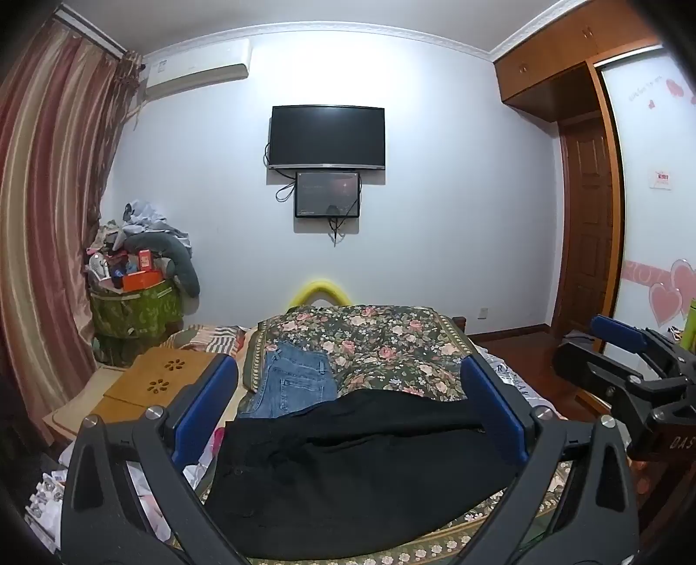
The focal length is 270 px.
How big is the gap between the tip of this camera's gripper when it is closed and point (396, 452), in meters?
0.307

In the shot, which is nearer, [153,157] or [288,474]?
[288,474]

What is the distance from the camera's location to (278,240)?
5.350ft

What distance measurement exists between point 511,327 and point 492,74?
2229 mm

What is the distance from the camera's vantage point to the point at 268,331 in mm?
939

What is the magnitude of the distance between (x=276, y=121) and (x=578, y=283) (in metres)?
2.612

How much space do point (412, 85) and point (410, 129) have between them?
0.366 m

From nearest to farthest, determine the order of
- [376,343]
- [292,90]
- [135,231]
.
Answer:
[376,343]
[135,231]
[292,90]

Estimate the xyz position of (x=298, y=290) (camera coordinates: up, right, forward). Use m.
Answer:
(-0.068, -0.330, 1.718)

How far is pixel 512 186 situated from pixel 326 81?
5.219 feet

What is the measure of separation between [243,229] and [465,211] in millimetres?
1509

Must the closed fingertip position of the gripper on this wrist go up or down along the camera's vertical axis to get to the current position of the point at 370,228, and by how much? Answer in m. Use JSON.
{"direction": "up", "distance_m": 0.367}

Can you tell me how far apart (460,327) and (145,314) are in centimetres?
167.3

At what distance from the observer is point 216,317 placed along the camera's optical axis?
1.685 meters

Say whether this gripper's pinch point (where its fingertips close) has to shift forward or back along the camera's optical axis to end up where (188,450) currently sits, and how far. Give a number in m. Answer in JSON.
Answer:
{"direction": "back", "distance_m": 0.068}

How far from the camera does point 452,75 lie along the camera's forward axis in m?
1.484

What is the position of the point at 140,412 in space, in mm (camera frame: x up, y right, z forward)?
(-344, -542, 471)

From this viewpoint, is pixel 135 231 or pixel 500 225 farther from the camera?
pixel 500 225

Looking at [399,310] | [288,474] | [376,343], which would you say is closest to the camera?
[288,474]

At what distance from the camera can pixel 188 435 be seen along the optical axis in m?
0.065

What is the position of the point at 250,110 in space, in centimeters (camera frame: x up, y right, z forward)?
(111.3, -64.7, 141.0)

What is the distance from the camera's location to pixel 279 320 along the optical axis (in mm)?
998

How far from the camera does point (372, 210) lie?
165.8 centimetres

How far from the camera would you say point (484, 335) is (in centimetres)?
197.4

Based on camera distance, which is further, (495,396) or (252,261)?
(252,261)

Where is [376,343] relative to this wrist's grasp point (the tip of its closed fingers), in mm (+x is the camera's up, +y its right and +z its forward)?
(-179, 91, 749)

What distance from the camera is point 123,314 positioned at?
113.9 cm
